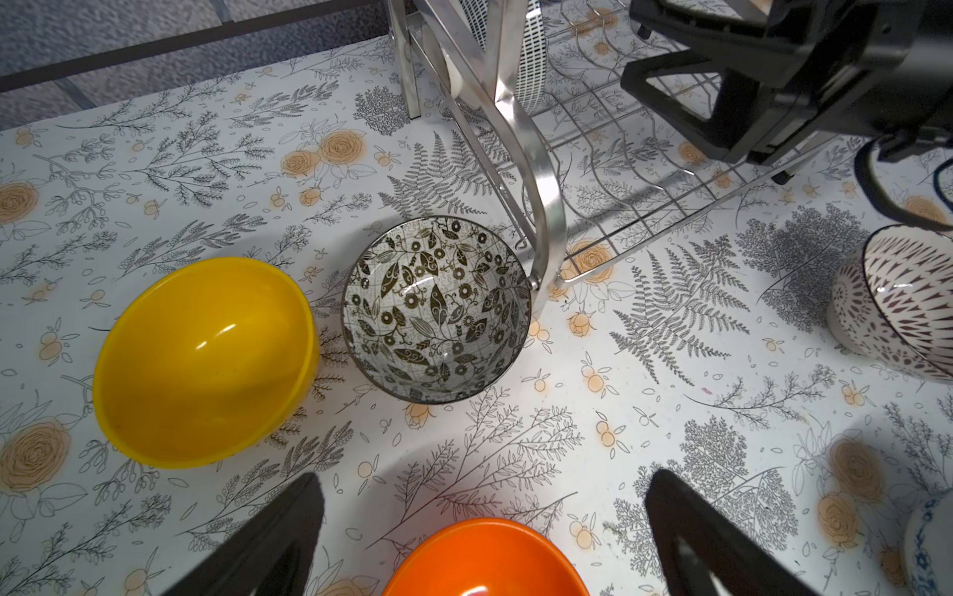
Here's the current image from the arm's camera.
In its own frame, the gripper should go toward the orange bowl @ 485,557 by 0.002 metres to the right and 0.120 metres down.
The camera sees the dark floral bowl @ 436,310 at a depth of 0.259 metres.
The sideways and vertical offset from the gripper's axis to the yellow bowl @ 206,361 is 0.183 metres to the left and 0.049 metres down.
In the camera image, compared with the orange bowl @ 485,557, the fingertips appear higher.
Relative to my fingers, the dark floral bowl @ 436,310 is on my left.
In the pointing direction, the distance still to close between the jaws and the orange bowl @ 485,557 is 0.044 metres.
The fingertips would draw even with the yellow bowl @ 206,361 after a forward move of 0.118 metres.
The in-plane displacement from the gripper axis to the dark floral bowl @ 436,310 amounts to 0.035 metres to the left and 0.038 metres down.
